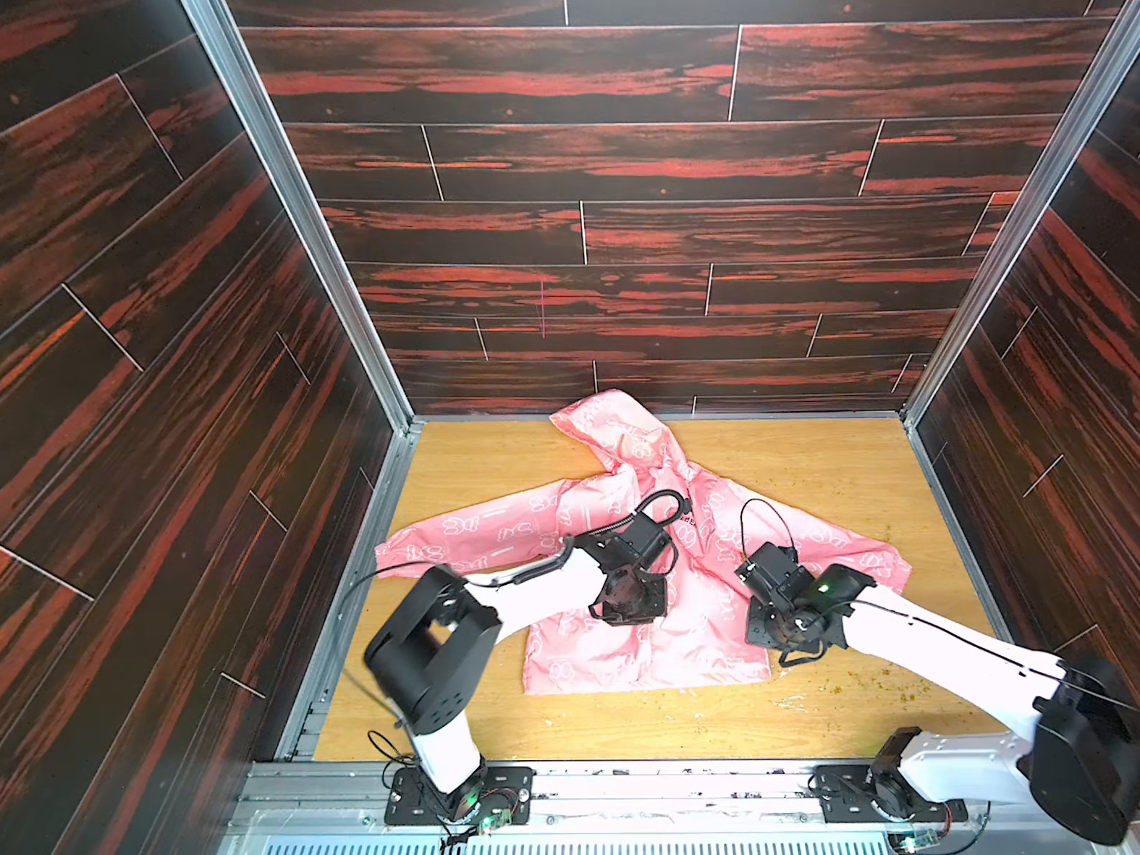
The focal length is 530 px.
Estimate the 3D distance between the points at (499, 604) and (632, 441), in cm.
70.3
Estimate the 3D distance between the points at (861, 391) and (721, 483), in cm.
43.0
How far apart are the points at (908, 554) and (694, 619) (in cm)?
43.2
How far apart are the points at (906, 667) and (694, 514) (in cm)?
53.1
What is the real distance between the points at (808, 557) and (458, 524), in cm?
66.8
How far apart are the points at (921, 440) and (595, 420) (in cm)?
76.7
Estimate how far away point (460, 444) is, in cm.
118.7
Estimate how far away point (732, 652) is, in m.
0.86
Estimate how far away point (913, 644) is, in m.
0.51
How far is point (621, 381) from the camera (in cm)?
119.1
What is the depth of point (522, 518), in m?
1.04
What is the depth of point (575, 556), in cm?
64.4
